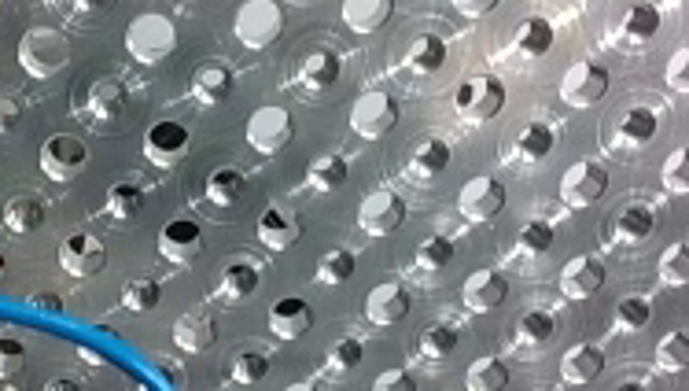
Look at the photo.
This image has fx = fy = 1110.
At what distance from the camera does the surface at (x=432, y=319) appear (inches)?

That's 9.2in.

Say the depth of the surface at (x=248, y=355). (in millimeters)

It's roughly 230mm from the lens.

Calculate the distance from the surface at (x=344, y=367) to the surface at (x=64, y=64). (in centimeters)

They're about 8.5cm apart.

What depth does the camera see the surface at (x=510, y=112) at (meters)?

Its depth is about 0.222m.

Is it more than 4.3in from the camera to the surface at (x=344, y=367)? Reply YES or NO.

YES

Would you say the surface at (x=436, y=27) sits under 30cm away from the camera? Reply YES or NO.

YES

